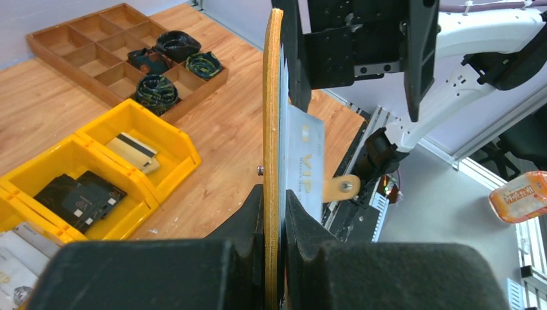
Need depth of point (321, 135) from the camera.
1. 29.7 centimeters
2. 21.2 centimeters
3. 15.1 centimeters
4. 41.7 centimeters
2. 21.2 centimeters

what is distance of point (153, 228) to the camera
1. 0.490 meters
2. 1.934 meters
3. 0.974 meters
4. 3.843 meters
1. 0.490 meters

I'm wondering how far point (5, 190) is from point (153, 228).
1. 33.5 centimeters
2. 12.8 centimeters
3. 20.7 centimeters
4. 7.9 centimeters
3. 20.7 centimeters

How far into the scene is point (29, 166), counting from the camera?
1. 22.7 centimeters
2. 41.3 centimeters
2. 41.3 centimeters

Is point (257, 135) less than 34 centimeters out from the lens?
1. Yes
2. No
2. No

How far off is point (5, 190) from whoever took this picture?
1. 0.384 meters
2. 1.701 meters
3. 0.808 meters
1. 0.384 meters

